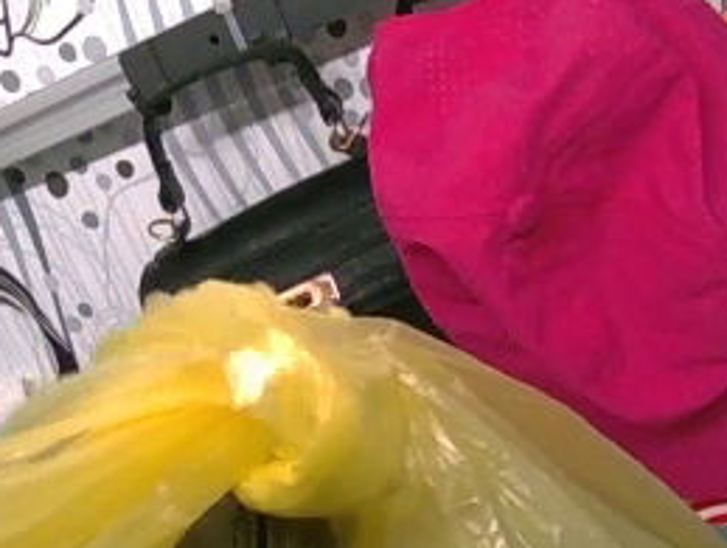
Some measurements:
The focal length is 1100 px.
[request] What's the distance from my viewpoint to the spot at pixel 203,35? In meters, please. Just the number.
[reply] 0.540
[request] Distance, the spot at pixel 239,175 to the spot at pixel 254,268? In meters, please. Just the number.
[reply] 0.073
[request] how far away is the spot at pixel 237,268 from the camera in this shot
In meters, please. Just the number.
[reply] 0.555
